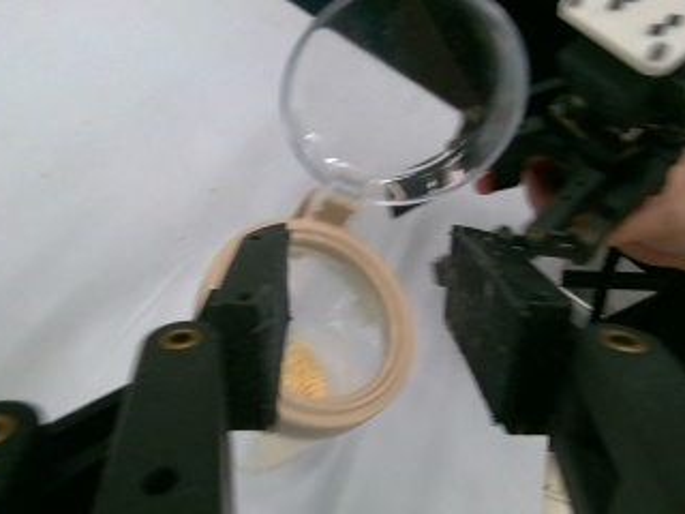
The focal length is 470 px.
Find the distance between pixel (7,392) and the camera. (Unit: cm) Roughly 18.8 cm
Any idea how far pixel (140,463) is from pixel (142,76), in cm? Roughly 31.8 cm
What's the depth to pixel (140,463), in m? Roughly 0.050 m
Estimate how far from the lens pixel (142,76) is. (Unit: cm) Roughly 30.9 cm
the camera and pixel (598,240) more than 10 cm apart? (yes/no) Yes
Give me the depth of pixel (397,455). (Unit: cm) Roughly 24.8 cm
